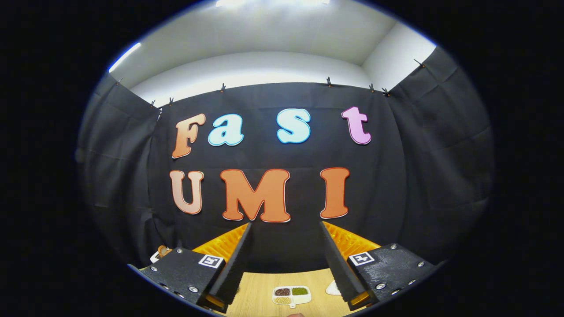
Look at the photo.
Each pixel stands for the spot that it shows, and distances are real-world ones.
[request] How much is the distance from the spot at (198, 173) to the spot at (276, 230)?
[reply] 22.0 inches.
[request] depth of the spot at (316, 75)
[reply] 49.9 inches.
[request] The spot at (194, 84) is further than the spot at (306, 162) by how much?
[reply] 14.2 inches.
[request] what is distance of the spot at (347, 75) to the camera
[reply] 52.7 inches.
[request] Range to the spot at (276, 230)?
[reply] 25.4 inches.
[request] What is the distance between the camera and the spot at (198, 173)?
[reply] 28.3 inches.
